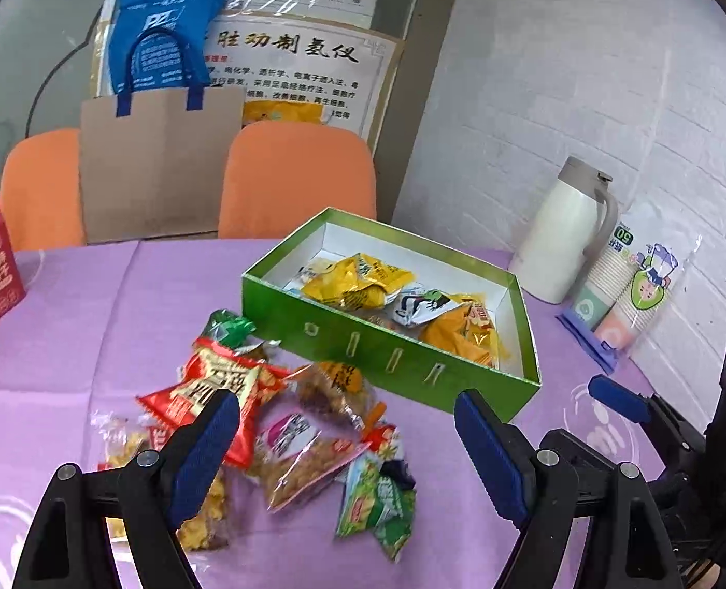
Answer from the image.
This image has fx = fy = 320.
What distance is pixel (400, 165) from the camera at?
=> 42.7 in
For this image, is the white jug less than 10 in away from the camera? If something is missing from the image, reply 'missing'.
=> No
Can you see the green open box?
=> Yes
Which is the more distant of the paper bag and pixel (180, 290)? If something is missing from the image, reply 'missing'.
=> The paper bag
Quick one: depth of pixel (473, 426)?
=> 3.7 in
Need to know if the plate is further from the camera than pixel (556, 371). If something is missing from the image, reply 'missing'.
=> missing
